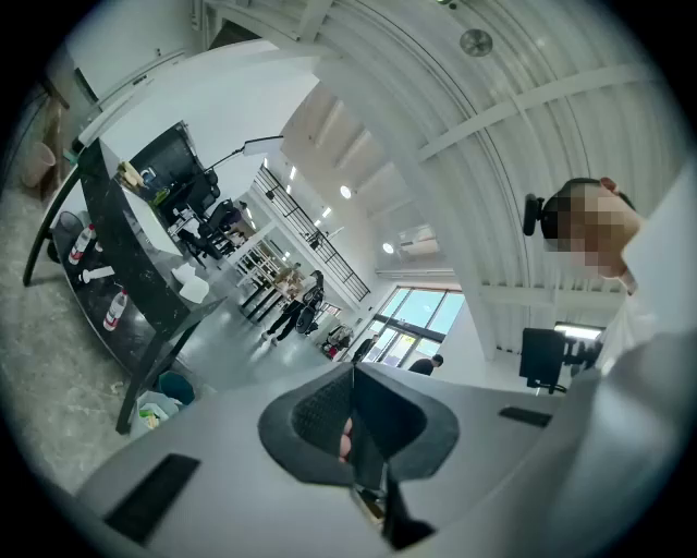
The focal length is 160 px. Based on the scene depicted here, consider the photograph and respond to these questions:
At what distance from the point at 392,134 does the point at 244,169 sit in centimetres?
345.5

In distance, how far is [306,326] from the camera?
2.993 m

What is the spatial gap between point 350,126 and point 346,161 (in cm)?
153.8

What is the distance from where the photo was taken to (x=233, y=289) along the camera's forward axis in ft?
11.214

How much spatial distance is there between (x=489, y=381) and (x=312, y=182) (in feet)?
28.492

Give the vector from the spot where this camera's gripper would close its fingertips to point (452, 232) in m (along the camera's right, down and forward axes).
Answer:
(1.190, -0.615, 1.614)

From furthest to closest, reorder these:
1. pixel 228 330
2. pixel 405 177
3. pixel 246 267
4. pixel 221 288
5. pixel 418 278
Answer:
pixel 418 278
pixel 246 267
pixel 221 288
pixel 228 330
pixel 405 177

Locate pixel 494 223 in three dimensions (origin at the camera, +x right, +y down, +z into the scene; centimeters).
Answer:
(163.3, -63.9, 145.9)

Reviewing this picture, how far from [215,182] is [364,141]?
544.0cm

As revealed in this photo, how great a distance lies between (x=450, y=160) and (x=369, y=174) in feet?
18.406

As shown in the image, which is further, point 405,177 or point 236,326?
point 236,326

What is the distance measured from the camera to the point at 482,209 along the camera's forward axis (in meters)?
1.458

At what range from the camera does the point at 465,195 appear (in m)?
1.489

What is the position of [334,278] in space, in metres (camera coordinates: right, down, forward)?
(-0.717, -0.075, 7.269)

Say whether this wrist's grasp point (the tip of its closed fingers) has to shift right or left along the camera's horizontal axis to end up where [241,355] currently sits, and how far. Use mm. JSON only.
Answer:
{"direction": "left", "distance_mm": 1453}

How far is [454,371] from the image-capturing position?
3.228m

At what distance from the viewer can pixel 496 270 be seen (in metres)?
1.826

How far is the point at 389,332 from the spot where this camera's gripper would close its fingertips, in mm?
6423

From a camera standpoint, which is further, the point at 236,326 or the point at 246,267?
the point at 246,267

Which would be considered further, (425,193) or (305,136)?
(305,136)

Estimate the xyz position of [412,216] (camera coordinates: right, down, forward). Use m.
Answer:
(2.323, -2.429, 5.802)

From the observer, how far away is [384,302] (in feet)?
24.185

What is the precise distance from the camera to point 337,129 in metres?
5.015

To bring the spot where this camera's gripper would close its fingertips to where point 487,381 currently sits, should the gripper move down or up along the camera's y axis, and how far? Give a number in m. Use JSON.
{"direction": "down", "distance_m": 2.094}

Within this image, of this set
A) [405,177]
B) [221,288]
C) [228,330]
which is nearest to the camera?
[405,177]

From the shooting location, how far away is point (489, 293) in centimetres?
202.9

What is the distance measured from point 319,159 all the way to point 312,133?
1.288 metres
